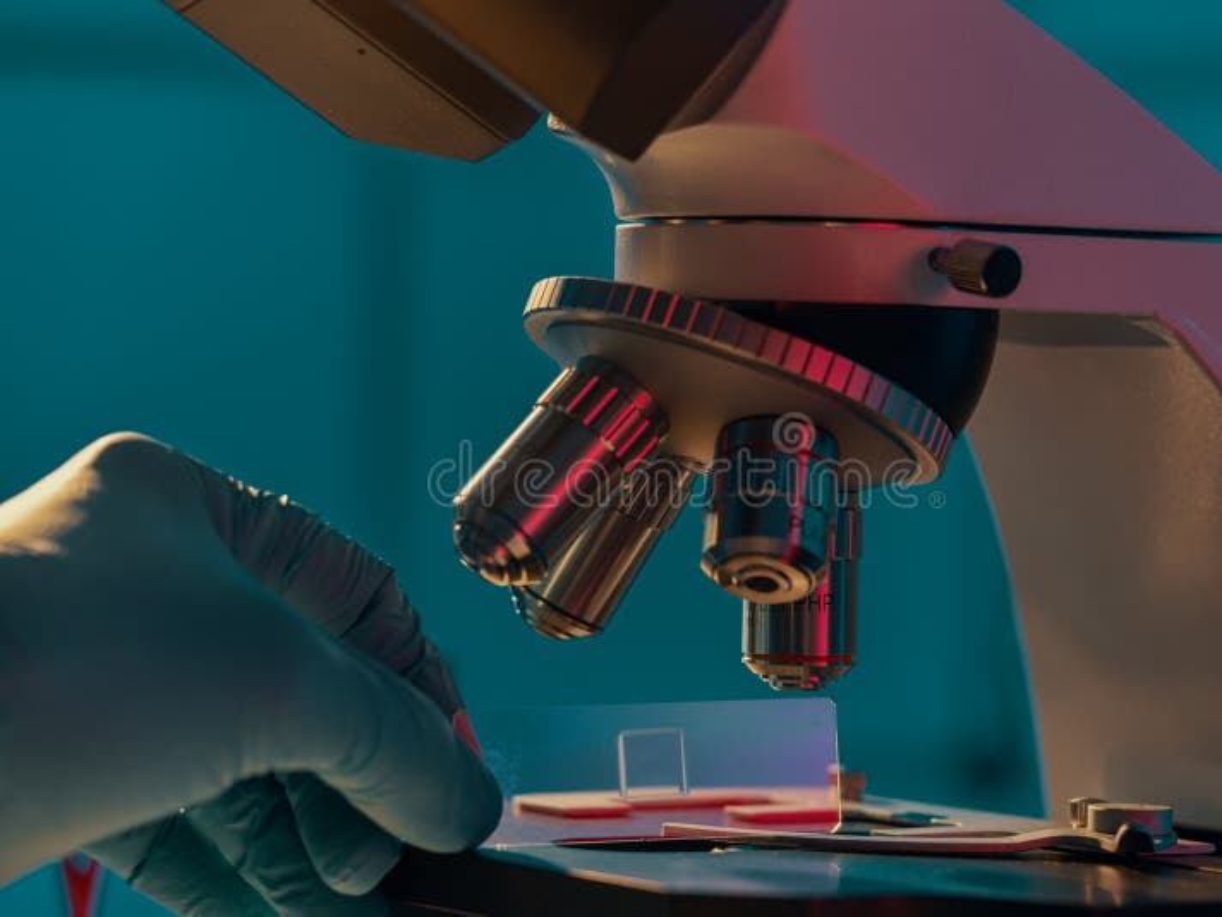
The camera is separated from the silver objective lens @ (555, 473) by sixteen inches.
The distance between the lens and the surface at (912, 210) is sixteen inches.
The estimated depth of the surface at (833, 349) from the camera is sixteen inches.
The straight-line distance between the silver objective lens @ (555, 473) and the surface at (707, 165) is two inches.
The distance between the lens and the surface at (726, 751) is eighteen inches.
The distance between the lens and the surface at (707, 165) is sixteen inches.
